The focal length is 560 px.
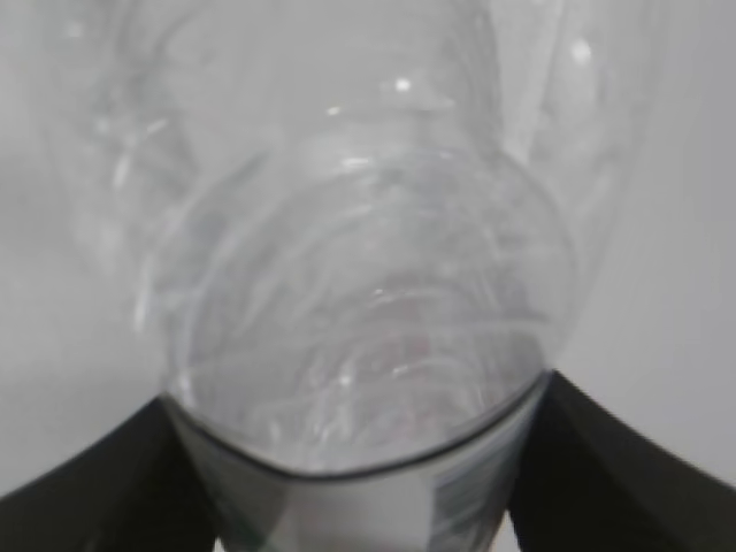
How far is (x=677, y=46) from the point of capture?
0.384 m

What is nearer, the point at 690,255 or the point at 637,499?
the point at 637,499

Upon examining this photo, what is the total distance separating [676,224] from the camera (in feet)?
1.226

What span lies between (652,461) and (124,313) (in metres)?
0.204

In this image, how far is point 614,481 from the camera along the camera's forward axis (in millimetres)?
69

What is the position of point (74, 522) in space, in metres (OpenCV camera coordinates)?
(-0.032, 0.029, 0.062)

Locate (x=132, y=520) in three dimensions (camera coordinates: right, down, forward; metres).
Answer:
(-0.027, 0.030, 0.065)

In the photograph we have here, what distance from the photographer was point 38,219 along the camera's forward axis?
0.208m

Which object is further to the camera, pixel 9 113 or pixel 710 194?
pixel 710 194

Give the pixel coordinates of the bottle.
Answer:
(358, 289)

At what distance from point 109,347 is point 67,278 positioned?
1.37 inches

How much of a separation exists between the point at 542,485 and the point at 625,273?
12.92 inches

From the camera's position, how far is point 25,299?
0.208 m

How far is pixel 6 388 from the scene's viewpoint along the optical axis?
0.678 ft

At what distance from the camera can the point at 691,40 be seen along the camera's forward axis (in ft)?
1.256

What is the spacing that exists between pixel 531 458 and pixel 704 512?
0.033m

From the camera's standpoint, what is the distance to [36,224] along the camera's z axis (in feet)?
0.679

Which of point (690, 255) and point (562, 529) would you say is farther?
point (690, 255)
